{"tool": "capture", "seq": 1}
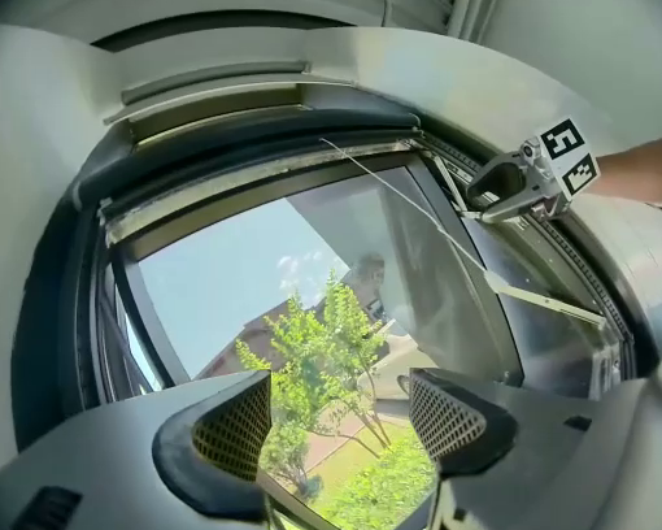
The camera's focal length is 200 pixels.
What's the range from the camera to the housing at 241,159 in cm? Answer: 26.8cm
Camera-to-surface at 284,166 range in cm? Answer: 33.1cm
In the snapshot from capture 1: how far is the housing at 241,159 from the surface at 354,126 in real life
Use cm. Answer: 22.0cm
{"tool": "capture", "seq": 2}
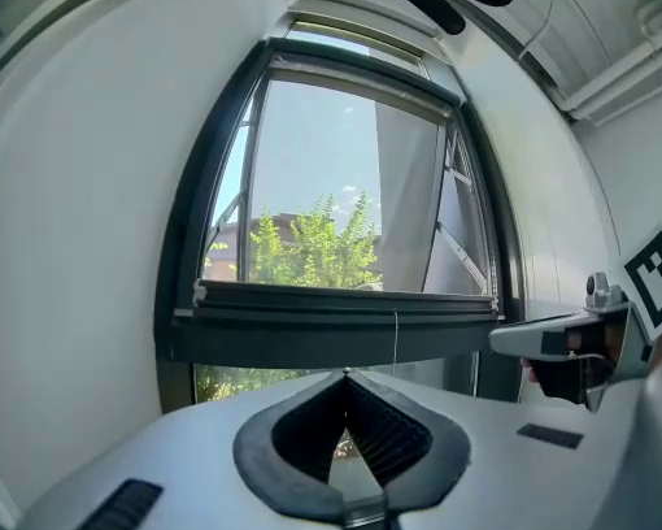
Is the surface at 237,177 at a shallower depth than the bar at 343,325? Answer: no
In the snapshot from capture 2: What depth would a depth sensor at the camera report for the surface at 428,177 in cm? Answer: 64.6cm
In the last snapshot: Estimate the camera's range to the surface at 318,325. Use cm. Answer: 30.2cm
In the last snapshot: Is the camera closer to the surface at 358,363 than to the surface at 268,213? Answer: yes
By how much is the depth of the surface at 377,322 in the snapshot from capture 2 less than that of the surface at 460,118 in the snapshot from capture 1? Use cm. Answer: 6.0cm
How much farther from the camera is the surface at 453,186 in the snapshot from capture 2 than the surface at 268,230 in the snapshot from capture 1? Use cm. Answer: 27.2cm
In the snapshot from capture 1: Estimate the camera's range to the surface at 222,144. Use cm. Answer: 24.4cm
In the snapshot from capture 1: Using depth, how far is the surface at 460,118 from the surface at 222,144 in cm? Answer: 53.7cm
